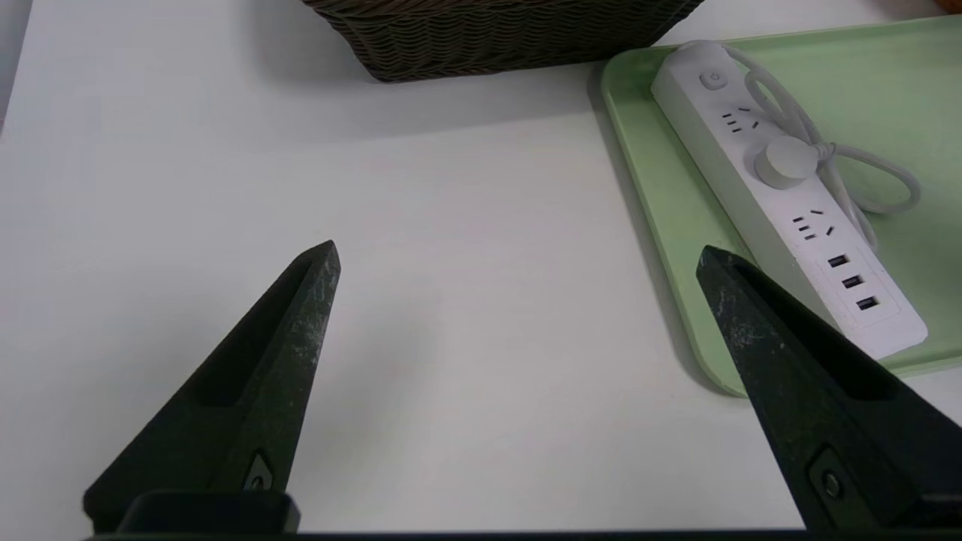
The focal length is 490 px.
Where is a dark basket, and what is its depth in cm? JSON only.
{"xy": [415, 38], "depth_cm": 31.1}
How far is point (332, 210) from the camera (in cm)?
32.0
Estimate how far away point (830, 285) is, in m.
0.28
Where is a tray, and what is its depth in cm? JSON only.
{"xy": [869, 76], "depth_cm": 38.4}
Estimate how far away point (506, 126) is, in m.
0.35
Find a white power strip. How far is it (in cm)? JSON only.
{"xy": [809, 249], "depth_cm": 28.5}
